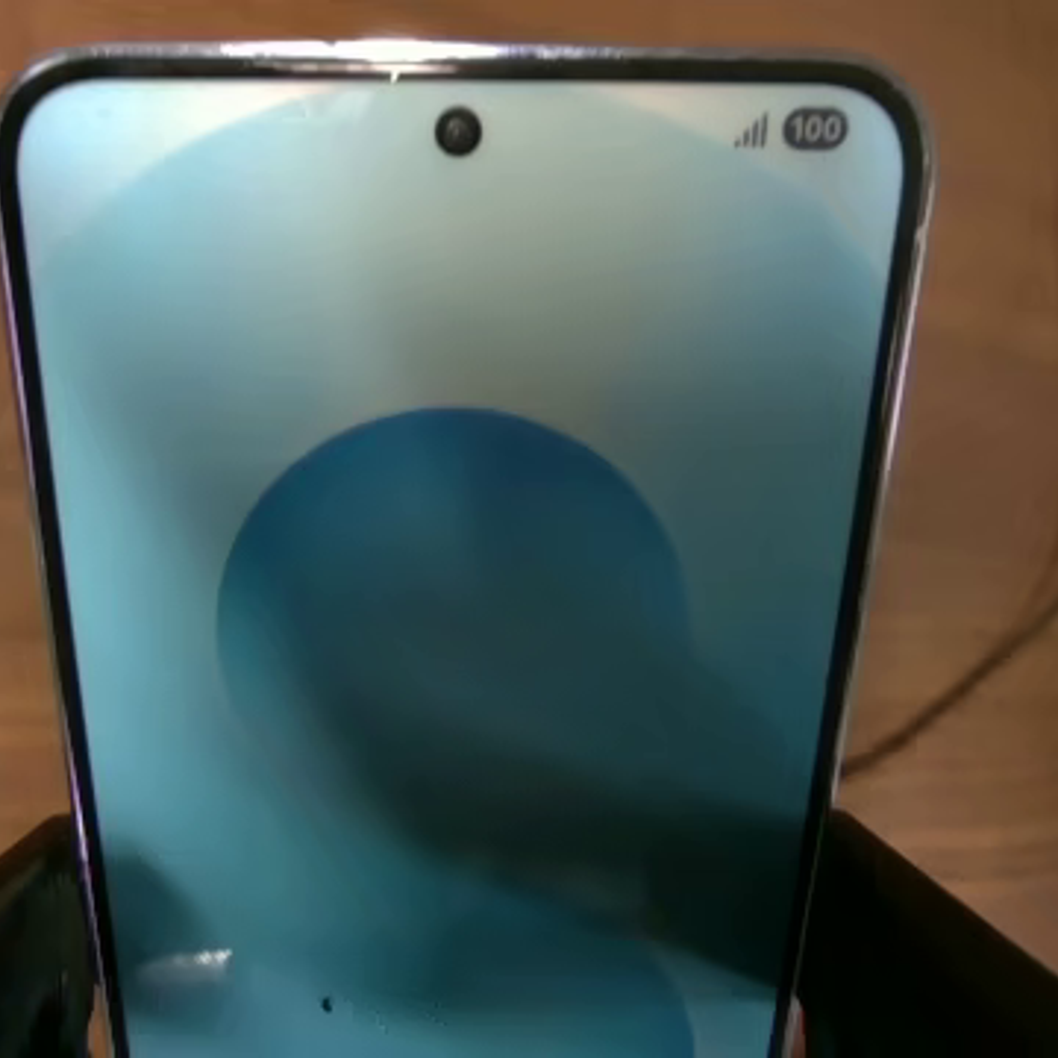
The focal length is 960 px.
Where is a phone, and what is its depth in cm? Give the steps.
Position in the image: (462, 295)
Edges: (42, 549), (868, 549)
Span in pixels = 868 - 42 = 826 px
True span ≈ 7.3 cm
Depth = focal length * true span / span in pixels = 960 * 7.3 / 826 = 8.5 cm
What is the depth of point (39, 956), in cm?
8.2
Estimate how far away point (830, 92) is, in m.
0.07
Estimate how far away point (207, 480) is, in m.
0.08
